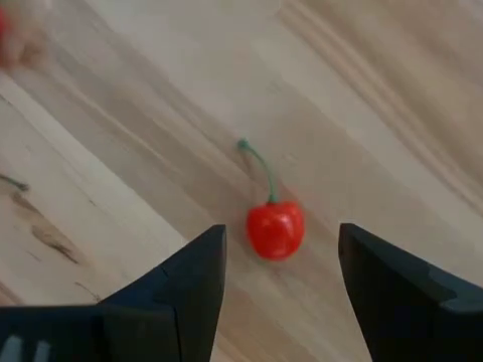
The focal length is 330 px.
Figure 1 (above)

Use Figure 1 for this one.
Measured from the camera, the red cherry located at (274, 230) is 13 cm away.
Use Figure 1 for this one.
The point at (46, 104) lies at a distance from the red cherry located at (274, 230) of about 13 cm.
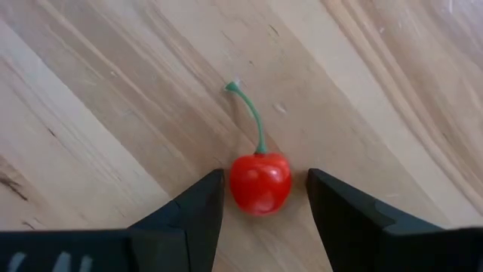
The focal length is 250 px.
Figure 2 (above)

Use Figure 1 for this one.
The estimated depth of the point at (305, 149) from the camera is 15 cm.
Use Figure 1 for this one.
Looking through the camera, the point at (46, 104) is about 17 cm away.
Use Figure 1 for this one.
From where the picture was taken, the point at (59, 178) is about 17 cm away.
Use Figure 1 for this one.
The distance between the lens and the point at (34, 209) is 18 cm.
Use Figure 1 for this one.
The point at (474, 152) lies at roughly 13 cm from the camera.
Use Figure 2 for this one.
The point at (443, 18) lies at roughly 10 cm from the camera.
